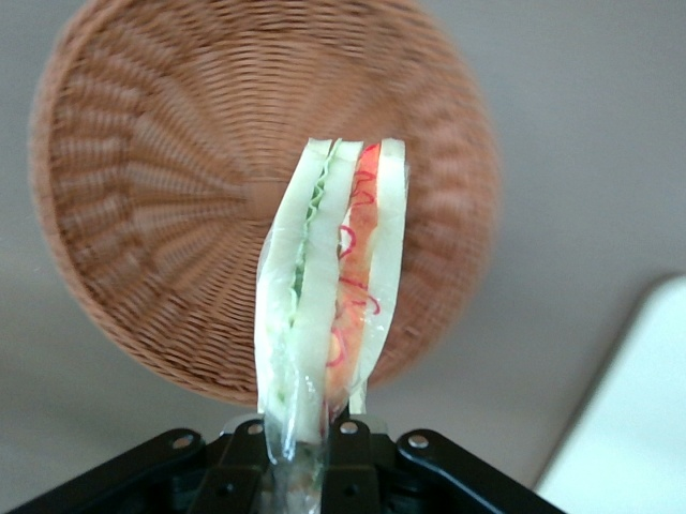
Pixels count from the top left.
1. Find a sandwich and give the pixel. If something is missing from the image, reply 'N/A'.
(330, 290)
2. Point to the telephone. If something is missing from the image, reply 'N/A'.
N/A
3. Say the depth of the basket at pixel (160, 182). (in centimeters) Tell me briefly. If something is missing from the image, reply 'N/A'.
The distance from the camera to the basket at pixel (160, 182) is 30.4 centimetres.
